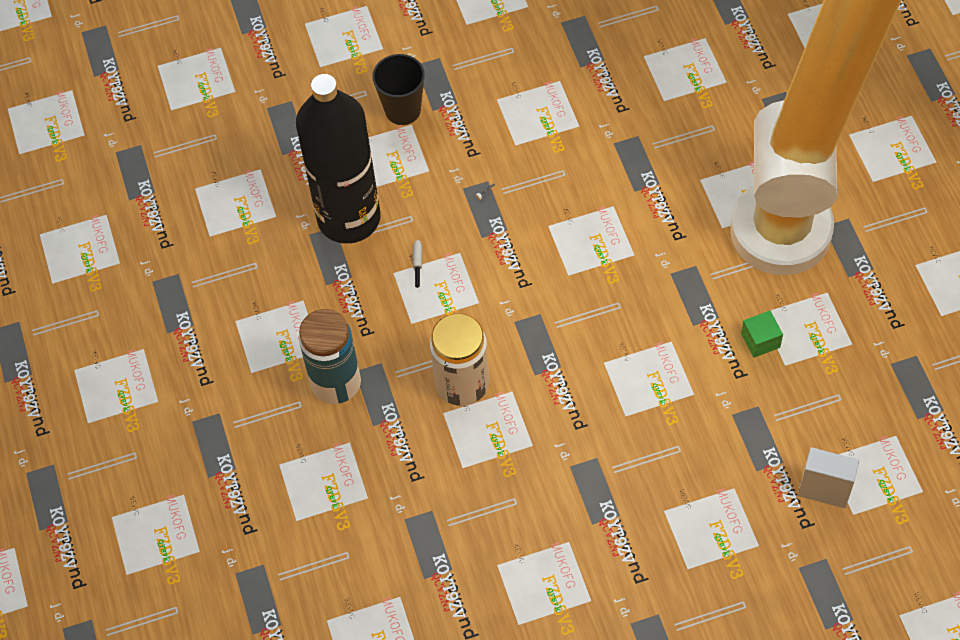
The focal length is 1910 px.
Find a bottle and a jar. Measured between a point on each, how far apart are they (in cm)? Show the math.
Bottle: at (338, 163), depth ≈ 241.6 cm
Jar: at (329, 356), depth ≈ 236.1 cm
Gap in the image plane ≈ 24.3 cm
Depth gap = 241.6 - 236.1 = 5.5 cm
Distance = sqrt(gap in the image plane^2 + depth gap^2) = sqrt(24.3^2 + 5.5^2) = 24.9 cm
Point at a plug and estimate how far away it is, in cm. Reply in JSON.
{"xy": [417, 261], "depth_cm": 256.0}
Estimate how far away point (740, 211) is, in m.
2.551
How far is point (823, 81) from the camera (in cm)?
220.3
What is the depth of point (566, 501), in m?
2.402
